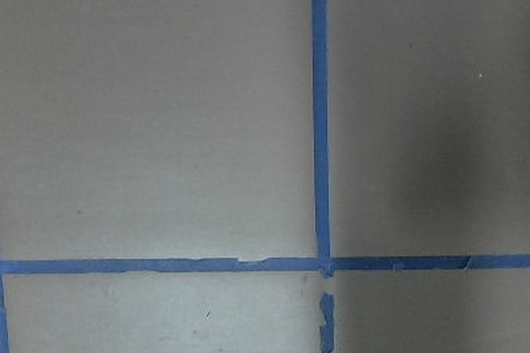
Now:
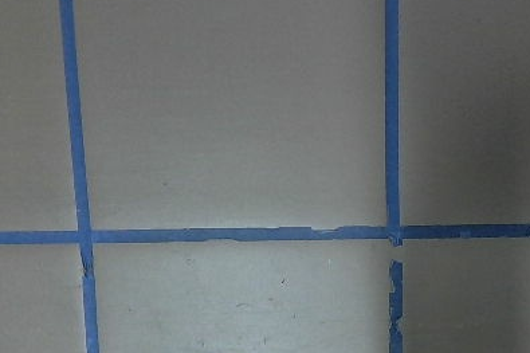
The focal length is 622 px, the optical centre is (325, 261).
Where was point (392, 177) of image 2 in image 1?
[322, 207]
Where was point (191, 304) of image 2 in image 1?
[110, 338]
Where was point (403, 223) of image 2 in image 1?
[333, 255]
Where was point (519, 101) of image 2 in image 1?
[454, 128]
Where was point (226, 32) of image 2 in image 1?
[142, 51]
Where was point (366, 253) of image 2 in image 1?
[296, 285]
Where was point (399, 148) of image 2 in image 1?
[329, 176]
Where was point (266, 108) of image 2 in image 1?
[187, 132]
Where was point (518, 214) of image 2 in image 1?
[452, 245]
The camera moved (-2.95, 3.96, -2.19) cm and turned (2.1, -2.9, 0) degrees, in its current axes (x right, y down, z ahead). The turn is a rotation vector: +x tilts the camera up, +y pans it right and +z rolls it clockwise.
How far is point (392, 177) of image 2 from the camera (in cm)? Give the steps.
Match in image 1: (322, 207)
Lens distortion: small
Corrected for the turn = (322, 207) rotated by (-2.1, 2.9, 0) degrees = (353, 230)
Parallax in y = 230 - 177 = 53 px
Pixels from centre = 230 - 261 = -31 px
Depth = (focal length × move down - pixels from centre × move ahead) / parallax = (622 × 3.96 - (-31) × (-2.19)) / 53 = (2463.12 - 67.89) / 53 = 2395.23 / 53 = 45.2 cm
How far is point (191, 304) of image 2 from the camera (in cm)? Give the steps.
Match in image 1: (110, 338)
Lens distortion: small
Corrected for the turn = (110, 338) rotated by (-2.1, 2.9, 0) degrees = (144, 360)
Parallax in y = 360 - 304 = 56 px
Pixels from centre = 360 - 261 = 99 px
Depth = (focal length × move down - pixels from centre × move ahead) / parallax = (622 × 3.96 - 99 × (-2.19)) / 56 = (2463.12 - (-216.81)) / 56 = 2679.93 / 56 = 47.9 cm
